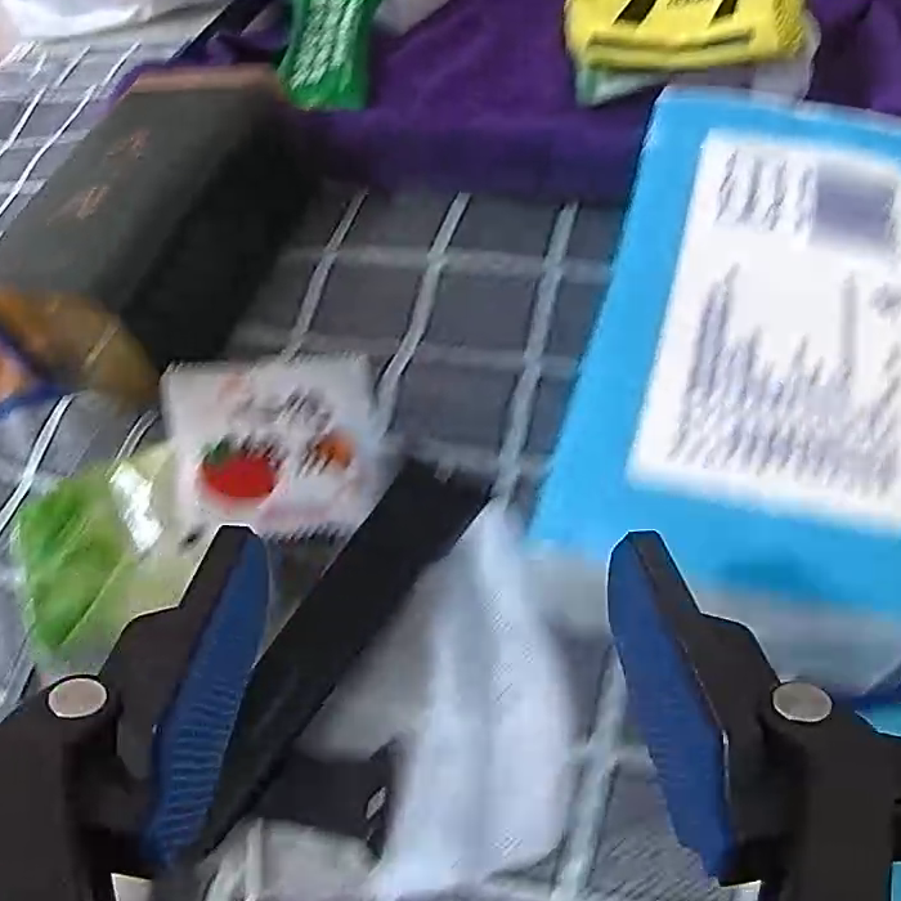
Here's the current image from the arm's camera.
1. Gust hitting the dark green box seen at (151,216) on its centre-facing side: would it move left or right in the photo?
left
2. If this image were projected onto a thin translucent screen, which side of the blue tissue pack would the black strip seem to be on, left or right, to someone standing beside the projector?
left
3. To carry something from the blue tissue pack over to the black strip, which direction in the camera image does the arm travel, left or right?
left
